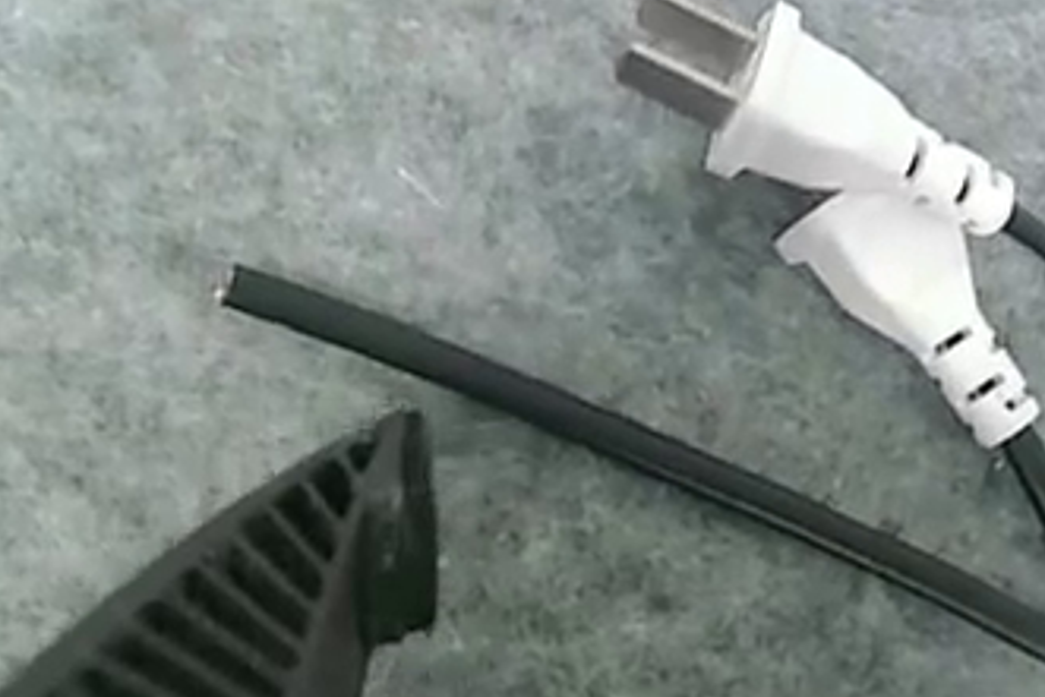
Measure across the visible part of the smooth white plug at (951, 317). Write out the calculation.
True size ≈ 3.4 cm
Edges: (831, 203), (1028, 390)
Size in the image = √((1028 − 831)² + (390 − 203)²) = 272 px
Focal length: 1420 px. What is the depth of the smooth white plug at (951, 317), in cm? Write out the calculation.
Depth = focal length × true size ÷ size in the image = 1420 × 3.4 ÷ 272 = 17.8 cm
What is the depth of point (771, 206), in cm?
18.3
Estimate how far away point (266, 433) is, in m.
0.159
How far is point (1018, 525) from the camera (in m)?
0.175
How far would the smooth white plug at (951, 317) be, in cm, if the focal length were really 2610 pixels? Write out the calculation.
Depth = focal length × true size ÷ size in the image = 2610 × 3.4 ÷ 272 = 32.6 cm
